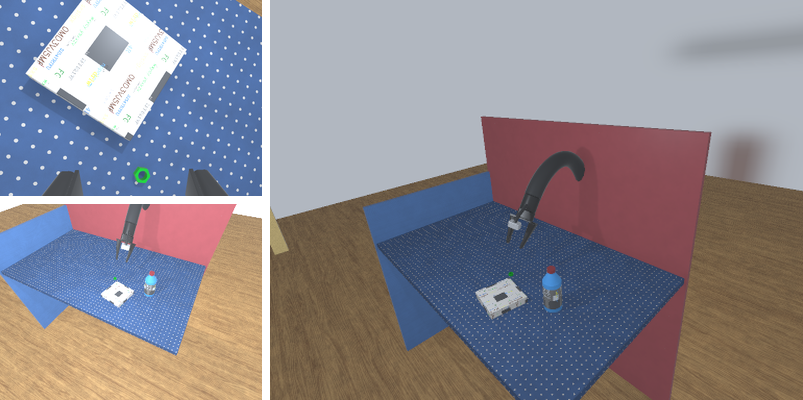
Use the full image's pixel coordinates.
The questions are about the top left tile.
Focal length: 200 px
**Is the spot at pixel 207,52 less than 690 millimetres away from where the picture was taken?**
Yep.

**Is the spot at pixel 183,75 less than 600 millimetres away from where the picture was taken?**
Yep.

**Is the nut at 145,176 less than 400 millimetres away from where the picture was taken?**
Yep.

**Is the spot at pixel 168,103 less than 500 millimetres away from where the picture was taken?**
Yep.

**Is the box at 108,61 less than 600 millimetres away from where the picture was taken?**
Yep.

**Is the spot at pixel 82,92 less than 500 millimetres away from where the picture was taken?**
Yep.

